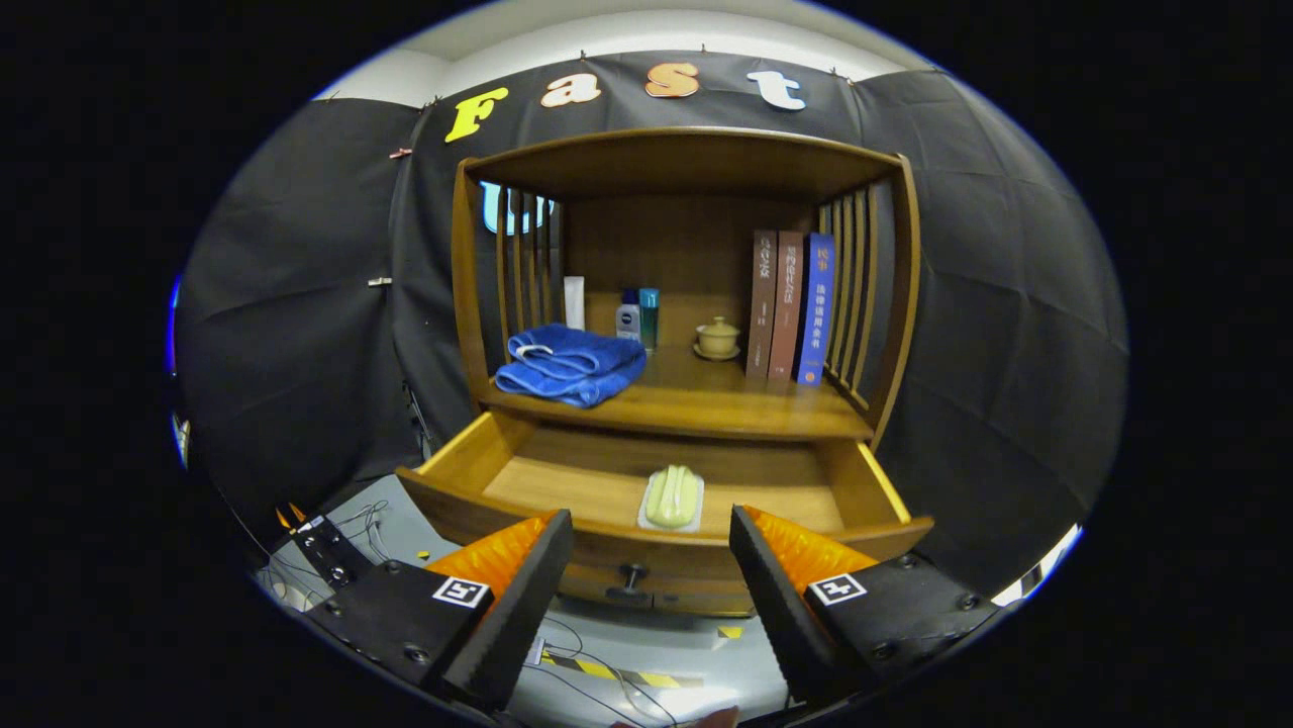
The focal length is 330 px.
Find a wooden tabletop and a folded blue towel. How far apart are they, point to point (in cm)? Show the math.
Wooden tabletop: at (706, 404), depth ≈ 43.2 cm
Folded blue towel: at (571, 364), depth ≈ 44.5 cm
Offset across the image ≈ 19.3 cm
Depth offset = 44.5 − 43.2 = 1.3 cm
Total distance = √(offset across the image² + depth offset²) = √(19.3² + 1.3²) = 19.3 cm
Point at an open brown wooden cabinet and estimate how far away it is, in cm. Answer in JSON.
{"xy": [687, 163], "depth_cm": 36.7}
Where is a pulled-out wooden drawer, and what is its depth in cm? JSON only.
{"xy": [605, 484], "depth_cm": 42.9}
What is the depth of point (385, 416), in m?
1.172
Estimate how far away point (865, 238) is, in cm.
39.4
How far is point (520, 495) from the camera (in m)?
0.397
